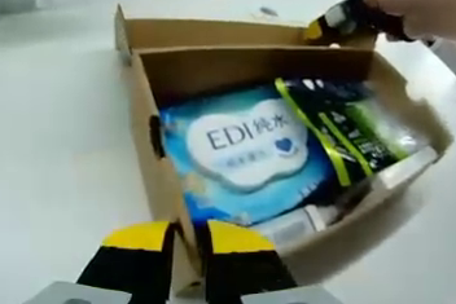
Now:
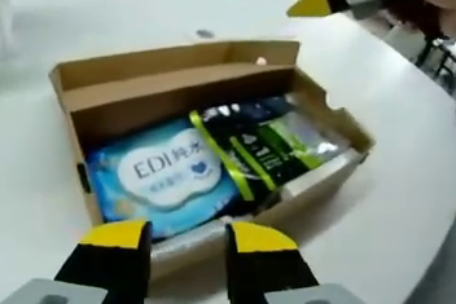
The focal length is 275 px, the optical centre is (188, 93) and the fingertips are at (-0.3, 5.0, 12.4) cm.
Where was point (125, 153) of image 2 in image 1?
[196, 117]
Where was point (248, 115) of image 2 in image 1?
[333, 93]
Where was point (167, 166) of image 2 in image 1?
[248, 138]
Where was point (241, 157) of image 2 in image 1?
[334, 135]
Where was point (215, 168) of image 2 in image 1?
[302, 147]
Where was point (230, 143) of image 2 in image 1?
[320, 119]
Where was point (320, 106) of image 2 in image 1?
[400, 96]
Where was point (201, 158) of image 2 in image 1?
[286, 134]
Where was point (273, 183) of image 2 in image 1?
[370, 168]
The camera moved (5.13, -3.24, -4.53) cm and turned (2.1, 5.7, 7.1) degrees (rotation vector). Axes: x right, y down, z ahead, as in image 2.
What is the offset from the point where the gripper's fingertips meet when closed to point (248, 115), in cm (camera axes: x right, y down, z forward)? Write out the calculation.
Same point in image 1: (333, 93)
Lens distortion: too large to triangulate
Depth ≈ 30.8 cm
Right of the camera = (x − centre x) × depth ÷ focal length = (248 − 188) × 30.8 ÷ 275 = 6.7 cm
Down from the camera = (y − centre y) × depth ÷ focal length = (115 − 93) × 30.8 ÷ 275 = 2.5 cm
Offset = (right, down, depth) − fingertips = (6.7, 2.5, 30.8) − (-0.3, 5.0, 12.4) = (7.0, -2.5, 18.4) cm
Would the fingertips close on that exact spot? no
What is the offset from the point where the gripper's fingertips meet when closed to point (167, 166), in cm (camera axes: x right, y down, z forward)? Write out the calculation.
Same point in image 1: (248, 138)
Lens distortion: small
With the camera's turn undone = (248, 138) rotated by (-2.1, -5.7, -7.1) degrees = (226, 141)
Shift in x = 226 − 167 = 59 px
Pixels from centre = 226 − 188 = 38 px
Depth = (focal length × move right − pixels from centre × move ahead) ÷ shift = (275 × 5.13 − 38 × (-4.53)) ÷ 59 = (1410.75 − (-172.14)) ÷ 59 = 1582.89 ÷ 59 = 26.8 cm
Right of the camera = (x − centre x) × depth ÷ focal length = (167 − 188) × 26.8 ÷ 275 = -2.0 cm
Down from the camera = (y − centre y) × depth ÷ focal length = (166 − 93) × 26.8 ÷ 275 = 7.1 cm
Offset = (right, down, depth) − fingertips = (-2.0, 7.1, 26.8) − (-0.3, 5.0, 12.4) = (-1.7, 2.1, 14.4) cm
Would the fingertips close on that exact spot? no
